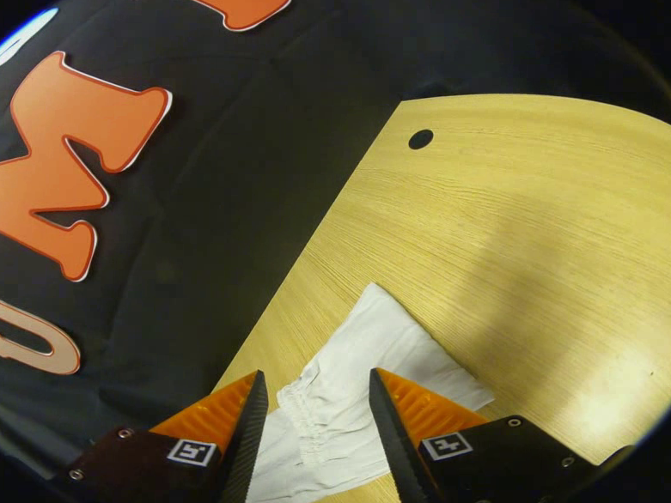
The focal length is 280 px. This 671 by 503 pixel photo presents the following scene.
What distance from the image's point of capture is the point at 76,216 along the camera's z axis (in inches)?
10.51

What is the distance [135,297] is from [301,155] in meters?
0.419

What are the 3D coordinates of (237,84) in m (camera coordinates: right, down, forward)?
(-0.139, -0.288, 0.322)

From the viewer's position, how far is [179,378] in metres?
0.532

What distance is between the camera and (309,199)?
52.0 centimetres

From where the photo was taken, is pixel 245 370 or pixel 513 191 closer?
pixel 513 191

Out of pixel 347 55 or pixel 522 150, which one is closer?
pixel 522 150

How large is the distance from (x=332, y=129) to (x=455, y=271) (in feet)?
1.183

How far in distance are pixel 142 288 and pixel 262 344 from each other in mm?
281

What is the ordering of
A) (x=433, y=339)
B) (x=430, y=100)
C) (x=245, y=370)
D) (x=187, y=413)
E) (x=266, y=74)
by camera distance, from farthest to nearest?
(x=245, y=370) → (x=430, y=100) → (x=266, y=74) → (x=433, y=339) → (x=187, y=413)

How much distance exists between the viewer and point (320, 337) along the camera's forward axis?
1.389 feet

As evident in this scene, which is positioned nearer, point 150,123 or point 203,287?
point 150,123

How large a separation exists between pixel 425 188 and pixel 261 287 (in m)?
0.388

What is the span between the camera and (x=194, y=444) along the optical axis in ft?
0.190

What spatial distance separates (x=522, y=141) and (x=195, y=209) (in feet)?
1.658

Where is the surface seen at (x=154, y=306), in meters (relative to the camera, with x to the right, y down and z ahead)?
(-0.333, 0.115, 0.419)

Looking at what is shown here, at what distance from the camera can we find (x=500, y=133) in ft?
1.051

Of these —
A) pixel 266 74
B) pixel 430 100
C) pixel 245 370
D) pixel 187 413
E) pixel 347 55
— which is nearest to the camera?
pixel 187 413

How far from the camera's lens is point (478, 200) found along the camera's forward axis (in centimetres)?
31.6

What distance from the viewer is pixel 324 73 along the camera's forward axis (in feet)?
1.279

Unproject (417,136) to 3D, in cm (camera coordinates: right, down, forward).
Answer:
(15.8, -24.6, 46.1)

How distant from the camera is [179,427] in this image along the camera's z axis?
2.79 inches

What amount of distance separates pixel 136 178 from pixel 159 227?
9.7 centimetres
